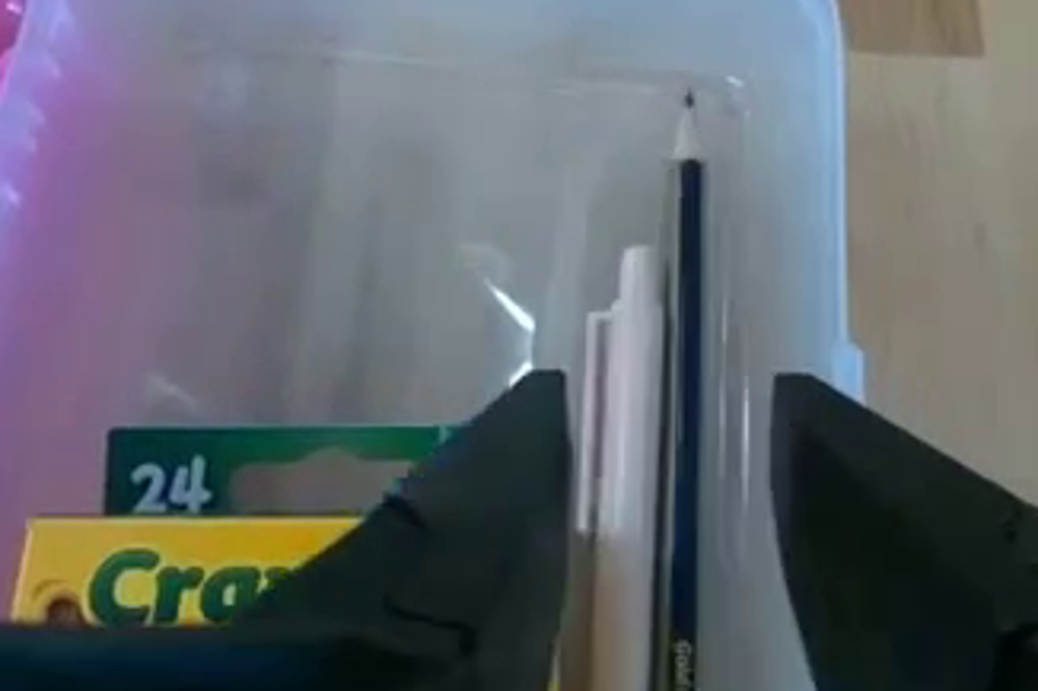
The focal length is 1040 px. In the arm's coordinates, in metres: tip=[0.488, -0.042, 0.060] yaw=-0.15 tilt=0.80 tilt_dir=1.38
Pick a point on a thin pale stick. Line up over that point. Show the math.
Thin pale stick: at (625, 428)
Spot straight below the gripper: (646, 527)
Gap right in the picture: about -0.003 m
Gap up in the picture: about 0.017 m
Picture right, in the arm's axes = (cos(yaw), sin(yaw)) = (cos(-0.15), sin(-0.15)) = (0.989, -0.149)
Picture up, in the arm's axes = (-sin(yaw), cos(yaw)) = (0.149, 0.989)
Move = gap right * picture right + gap up * picture up = -0.003 * (0.989, -0.149) + 0.017 * (0.149, 0.989) = (0.000, 0.017) m
New position = tip + move = (0.488, -0.042) + (0.000, 0.017) = (0.488, -0.025) m
Distance to move = sqrt(0.000^2 + 0.017^2) = 0.017 m
Already lined up (within 0.02 m)? 0.017 < 0.02, so yes
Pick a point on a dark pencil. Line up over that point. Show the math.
Dark pencil: at (686, 396)
Spot straight below the gripper: (646, 527)
Gap right in the picture: about 0.008 m
Gap up in the picture: about 0.022 m
Picture right, in the arm's axes = (cos(yaw), sin(yaw)) = (cos(-0.15), sin(-0.15)) = (0.989, -0.149)
Picture up, in the arm's axes = (-sin(yaw), cos(yaw)) = (0.149, 0.989)
Move = gap right * picture right + gap up * picture up = 0.008 * (0.989, -0.149) + 0.022 * (0.149, 0.989) = (0.011, 0.021) m
New position = tip + move = (0.488, -0.042) + (0.011, 0.021) = (0.499, -0.021) m
Distance to move = sqrt(0.011^2 + 0.021^2) = 0.024 m
Already lined up (within 0.02 m)? 0.024 >= 0.02, so no
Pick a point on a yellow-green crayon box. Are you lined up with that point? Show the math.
Yellow-green crayon box: at (205, 571)
Spot straight below the gripper: (646, 527)
Gap right in the picture: about -0.060 m
Gap up in the picture: about -0.011 m
Picture right, in the arm's axes = (cos(yaw), sin(yaw)) = (cos(-0.15), sin(-0.15)) = (0.989, -0.149)
Picture up, in the arm's axes = (-sin(yaw), cos(yaw)) = (0.149, 0.989)
Move = gap right * picture right + gap up * picture up = -0.060 * (0.989, -0.149) + (-0.011) * (0.149, 0.989) = (-0.061, -0.002) m
New position = tip + move = (0.488, -0.042) + (-0.061, -0.002) = (0.427, -0.044) m
Distance to move = sqrt((-0.061)^2 + (-0.002)^2) = 0.061 m
Lined up (within 0.02 m)? 0.061 >= 0.02, so no
